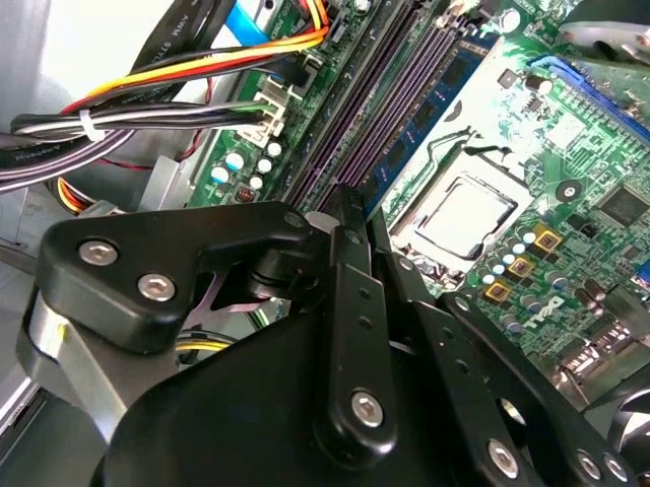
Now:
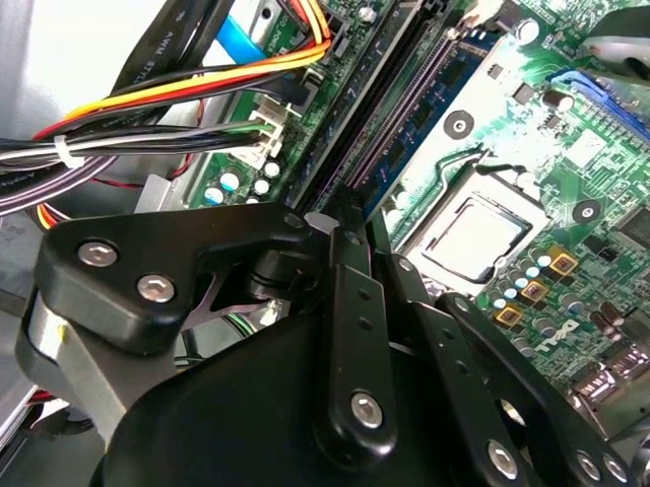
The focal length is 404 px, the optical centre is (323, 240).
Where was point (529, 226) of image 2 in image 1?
[515, 205]
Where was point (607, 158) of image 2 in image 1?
[587, 140]
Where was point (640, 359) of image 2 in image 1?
[622, 334]
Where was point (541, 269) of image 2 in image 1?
[527, 246]
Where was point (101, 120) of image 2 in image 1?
[122, 96]
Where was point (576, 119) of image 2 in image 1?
[556, 102]
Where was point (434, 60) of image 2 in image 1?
[423, 47]
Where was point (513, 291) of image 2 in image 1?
[501, 267]
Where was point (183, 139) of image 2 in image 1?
[195, 115]
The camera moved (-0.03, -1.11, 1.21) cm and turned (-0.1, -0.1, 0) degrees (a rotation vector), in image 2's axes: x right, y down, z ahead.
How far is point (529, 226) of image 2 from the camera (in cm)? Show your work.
Match in image 1: (515, 205)
Lens distortion: small
Corrected for the turn = (515, 205) rotated by (0.1, 0.1, 0) degrees = (516, 204)
Shift in y = 204 - 226 = -22 px
Pixels from centre = 204 - 240 = -36 px
Depth = (focal length · move down - pixels from centre · move ahead) / shift = (404 · (-1.11) - (-36) · 1.21) / (-22) = (-448.44 - (-43.56)) / (-22) = -404.88 / (-22) = 18.4 cm
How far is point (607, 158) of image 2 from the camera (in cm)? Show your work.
Match in image 1: (587, 140)
Lens distortion: small
Corrected for the turn = (587, 140) rotated by (0.1, 0.1, 0) degrees = (588, 139)
Shift in x = 588 - 607 = -19 px
Pixels from centre = 588 - 323 = 265 px
Depth = (focal length · move right - pixels from centre · move ahead) / shift = (404 · (-0.03) - 265 · 1.21) / (-19) = (-12.12 - 320.65) / (-19) = -332.77 / (-19) = 17.5 cm
